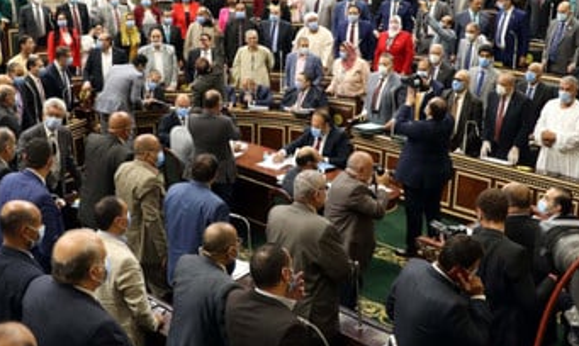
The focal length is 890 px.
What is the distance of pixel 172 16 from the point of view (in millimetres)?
12185

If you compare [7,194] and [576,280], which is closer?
[576,280]

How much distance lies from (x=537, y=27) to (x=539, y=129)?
5.06 meters

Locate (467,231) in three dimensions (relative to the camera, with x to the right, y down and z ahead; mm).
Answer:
(1137, 374, 5642)

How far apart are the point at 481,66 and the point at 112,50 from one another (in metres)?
4.58

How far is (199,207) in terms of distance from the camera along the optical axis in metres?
5.74

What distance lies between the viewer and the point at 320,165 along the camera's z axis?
25.3 ft

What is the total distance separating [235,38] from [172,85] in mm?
1436

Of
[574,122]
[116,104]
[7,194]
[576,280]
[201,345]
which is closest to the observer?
[576,280]

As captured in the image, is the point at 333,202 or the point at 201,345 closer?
the point at 201,345

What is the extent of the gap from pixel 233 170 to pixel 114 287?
349 cm

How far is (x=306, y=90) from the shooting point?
9978 mm

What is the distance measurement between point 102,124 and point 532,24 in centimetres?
682

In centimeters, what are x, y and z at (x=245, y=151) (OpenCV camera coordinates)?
(-44, -21, 886)

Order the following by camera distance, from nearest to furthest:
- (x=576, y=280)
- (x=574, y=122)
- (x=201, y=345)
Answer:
(x=576, y=280) < (x=201, y=345) < (x=574, y=122)

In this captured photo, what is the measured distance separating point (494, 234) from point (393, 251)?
341 centimetres

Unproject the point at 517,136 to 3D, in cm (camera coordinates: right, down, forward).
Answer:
(222, -35, 869)

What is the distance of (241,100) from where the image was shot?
10584mm

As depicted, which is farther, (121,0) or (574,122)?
(121,0)

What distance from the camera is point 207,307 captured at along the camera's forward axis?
403cm

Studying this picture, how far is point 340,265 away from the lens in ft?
16.3

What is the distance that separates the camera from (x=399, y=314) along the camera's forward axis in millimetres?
4262

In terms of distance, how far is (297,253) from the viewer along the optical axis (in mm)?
4992
